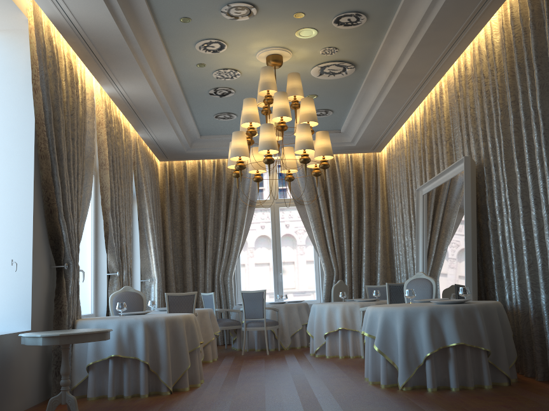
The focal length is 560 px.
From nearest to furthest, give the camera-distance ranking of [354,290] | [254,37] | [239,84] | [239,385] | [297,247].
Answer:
[239,385], [254,37], [239,84], [354,290], [297,247]

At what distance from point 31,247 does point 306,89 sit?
5.16m

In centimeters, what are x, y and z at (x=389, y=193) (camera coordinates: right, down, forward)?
(255, -27, 1261)

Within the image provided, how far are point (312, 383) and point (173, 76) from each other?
4781 mm

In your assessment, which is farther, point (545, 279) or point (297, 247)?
point (297, 247)

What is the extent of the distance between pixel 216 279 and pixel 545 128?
26.0 ft

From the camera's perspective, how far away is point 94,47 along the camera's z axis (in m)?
6.77

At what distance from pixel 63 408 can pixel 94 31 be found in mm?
4070

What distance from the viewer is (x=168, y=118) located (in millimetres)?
9647

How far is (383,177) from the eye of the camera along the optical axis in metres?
12.8

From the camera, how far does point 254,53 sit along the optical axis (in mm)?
7778

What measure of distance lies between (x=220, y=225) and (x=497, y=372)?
752cm

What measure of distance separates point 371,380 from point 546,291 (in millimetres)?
2050

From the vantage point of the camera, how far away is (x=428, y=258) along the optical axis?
344 inches

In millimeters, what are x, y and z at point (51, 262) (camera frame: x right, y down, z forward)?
(-2540, 646, 6403)

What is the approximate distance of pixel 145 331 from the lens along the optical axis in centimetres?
609

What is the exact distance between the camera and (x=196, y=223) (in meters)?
12.4

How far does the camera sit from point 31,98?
241 inches

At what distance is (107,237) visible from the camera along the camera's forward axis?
28.1 feet

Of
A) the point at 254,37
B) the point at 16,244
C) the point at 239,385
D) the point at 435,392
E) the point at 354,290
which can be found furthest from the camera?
the point at 354,290

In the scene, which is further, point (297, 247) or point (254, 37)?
point (297, 247)

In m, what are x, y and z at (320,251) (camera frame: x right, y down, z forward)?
(0.99, 1.00, 12.16)

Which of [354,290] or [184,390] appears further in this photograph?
[354,290]
